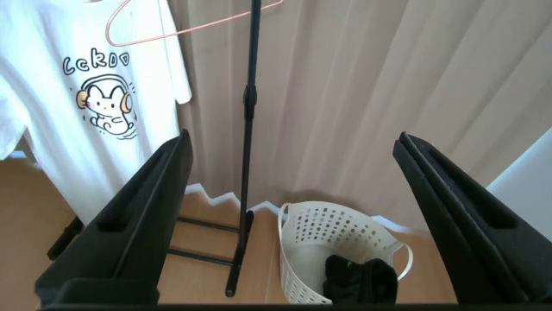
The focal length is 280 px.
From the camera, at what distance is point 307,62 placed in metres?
0.845

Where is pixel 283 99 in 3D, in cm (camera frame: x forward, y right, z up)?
(94.8, 3.4, 18.8)

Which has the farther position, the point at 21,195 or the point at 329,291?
the point at 21,195

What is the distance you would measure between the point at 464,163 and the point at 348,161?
1.410ft

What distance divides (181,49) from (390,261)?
0.984 m

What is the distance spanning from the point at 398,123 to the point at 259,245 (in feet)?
2.588

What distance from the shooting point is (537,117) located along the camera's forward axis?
2.875 ft

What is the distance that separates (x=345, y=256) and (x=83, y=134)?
1.081 meters

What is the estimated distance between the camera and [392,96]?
884 millimetres

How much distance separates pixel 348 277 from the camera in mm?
880

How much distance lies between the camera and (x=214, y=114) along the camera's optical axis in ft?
3.468

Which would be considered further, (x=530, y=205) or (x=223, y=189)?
(x=223, y=189)

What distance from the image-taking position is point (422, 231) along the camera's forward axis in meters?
1.410

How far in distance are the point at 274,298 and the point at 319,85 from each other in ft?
2.765

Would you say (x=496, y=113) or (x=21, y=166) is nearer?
(x=496, y=113)

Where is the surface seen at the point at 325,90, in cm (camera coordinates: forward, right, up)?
(90.1, 16.9, 20.9)

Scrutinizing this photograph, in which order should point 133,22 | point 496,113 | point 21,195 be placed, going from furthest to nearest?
point 21,195 → point 496,113 → point 133,22

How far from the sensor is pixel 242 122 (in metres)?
1.071

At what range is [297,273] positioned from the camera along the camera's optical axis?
119.3 cm

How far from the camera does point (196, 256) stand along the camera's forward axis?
3.921ft

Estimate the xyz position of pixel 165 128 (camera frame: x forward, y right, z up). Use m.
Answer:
(0.915, -0.355, 0.088)

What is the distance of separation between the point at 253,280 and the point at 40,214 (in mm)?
1022

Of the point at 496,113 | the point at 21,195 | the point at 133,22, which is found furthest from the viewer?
the point at 21,195
